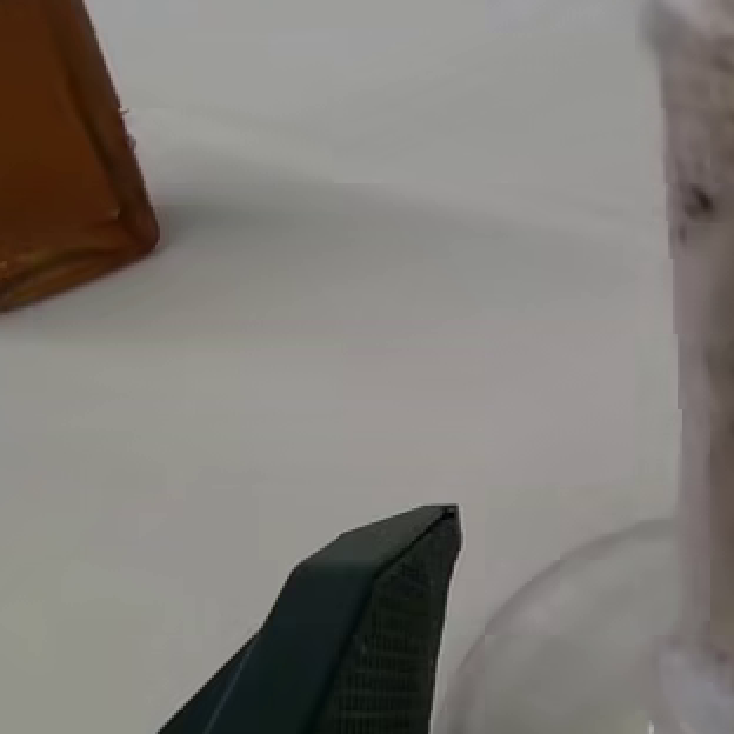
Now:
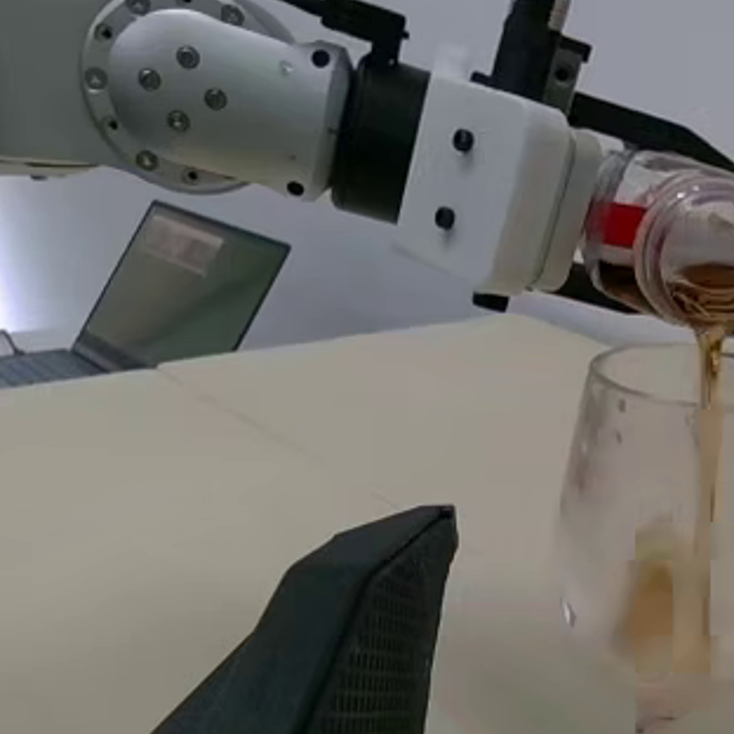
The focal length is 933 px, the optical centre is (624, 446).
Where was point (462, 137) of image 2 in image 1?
out of view
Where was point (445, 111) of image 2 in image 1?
out of view
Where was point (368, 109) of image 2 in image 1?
out of view
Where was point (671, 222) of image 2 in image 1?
out of view
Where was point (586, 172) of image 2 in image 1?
out of view
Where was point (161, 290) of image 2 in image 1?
out of view
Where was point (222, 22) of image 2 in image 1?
out of view
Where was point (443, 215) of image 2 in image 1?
out of view
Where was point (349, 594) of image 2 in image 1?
on the gripper
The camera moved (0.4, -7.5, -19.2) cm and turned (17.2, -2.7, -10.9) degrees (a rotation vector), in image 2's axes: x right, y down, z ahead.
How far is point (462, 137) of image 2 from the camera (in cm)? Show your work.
Same point in image 1: out of view, so can't triangulate
Estimated depth ≈ 22.1 cm
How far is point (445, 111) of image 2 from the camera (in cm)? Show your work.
Same point in image 1: out of view, so can't triangulate
Estimated depth ≈ 22.1 cm
